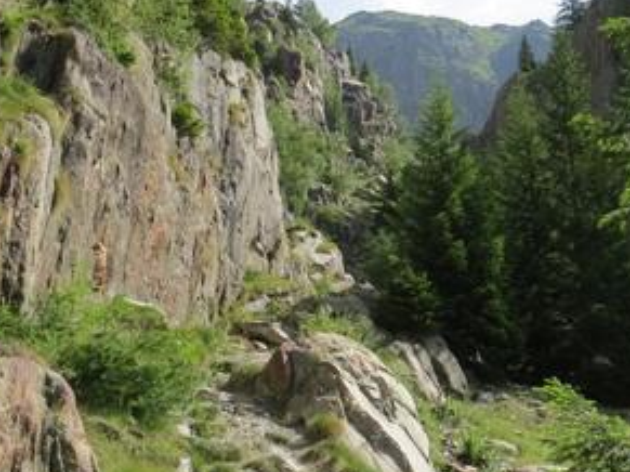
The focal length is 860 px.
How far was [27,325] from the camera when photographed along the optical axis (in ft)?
40.4

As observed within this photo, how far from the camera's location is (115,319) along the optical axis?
598 inches

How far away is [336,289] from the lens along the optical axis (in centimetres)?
3219

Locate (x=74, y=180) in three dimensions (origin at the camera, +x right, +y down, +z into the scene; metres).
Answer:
(-4.17, -0.98, 15.32)

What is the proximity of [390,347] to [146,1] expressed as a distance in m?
10.8

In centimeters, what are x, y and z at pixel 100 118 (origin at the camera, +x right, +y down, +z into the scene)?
(-400, -224, 1641)

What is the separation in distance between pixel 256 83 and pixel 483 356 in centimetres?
1280

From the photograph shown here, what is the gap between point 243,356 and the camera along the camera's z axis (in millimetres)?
18848

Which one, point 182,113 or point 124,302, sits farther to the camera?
point 182,113

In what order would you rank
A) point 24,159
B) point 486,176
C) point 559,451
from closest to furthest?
point 559,451, point 24,159, point 486,176

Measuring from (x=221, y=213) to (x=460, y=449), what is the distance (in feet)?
34.2

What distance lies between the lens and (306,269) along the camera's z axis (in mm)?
35168

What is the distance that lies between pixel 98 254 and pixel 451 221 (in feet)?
47.6

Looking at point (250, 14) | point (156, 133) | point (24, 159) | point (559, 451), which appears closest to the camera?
point (559, 451)

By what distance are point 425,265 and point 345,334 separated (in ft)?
22.3

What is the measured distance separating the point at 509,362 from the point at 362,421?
1309 cm

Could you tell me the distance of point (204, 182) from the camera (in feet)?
75.1

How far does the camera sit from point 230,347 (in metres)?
19.8

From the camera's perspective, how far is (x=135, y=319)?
52.1 feet

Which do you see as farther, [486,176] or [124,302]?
[486,176]

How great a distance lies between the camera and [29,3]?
1606 centimetres

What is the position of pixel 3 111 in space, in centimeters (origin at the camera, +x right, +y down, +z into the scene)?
(-457, -185, 1296)

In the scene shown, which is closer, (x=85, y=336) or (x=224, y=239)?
(x=85, y=336)
